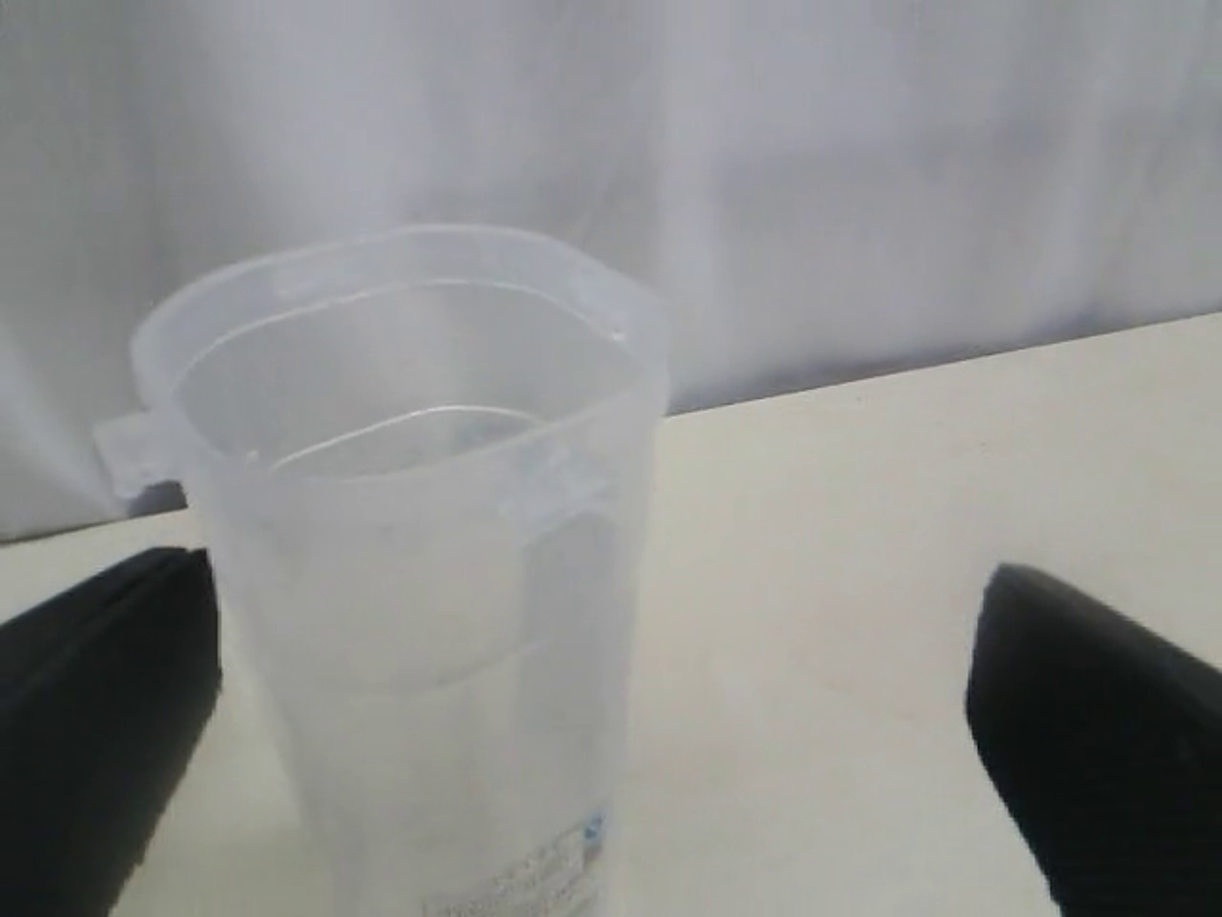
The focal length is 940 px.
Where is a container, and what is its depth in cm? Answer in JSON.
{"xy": [413, 574], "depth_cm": 12.4}
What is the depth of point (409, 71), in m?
0.316
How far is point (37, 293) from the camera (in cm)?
31.4
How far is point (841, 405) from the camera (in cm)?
44.5
